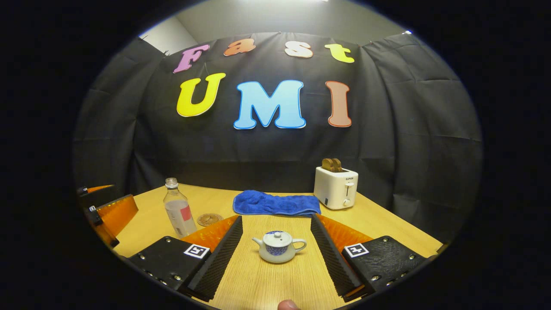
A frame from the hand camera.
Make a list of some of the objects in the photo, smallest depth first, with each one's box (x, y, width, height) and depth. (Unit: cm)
1. white and blue teapot: [252, 231, 55, 32], 20.6 cm
2. plastic bottle: [163, 178, 34, 60], 21.4 cm
3. round wooden coaster: [197, 214, 26, 12], 37.9 cm
4. white toaster: [314, 167, 44, 43], 47.1 cm
5. blue towel: [233, 190, 88, 27], 52.3 cm
6. yellow letter U: [176, 73, 50, 44], 62.3 cm
7. blue letter M: [234, 80, 72, 49], 64.9 cm
8. brown letter I: [325, 81, 27, 46], 66.5 cm

